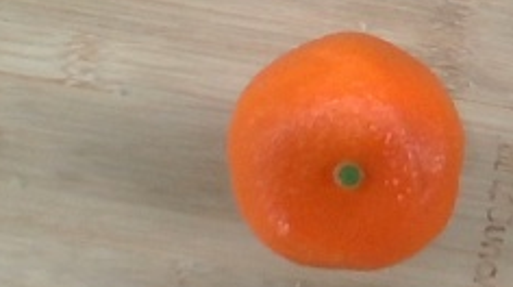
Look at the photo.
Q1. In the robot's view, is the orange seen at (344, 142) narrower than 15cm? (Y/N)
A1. Y

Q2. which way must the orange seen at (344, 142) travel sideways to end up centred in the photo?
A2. left

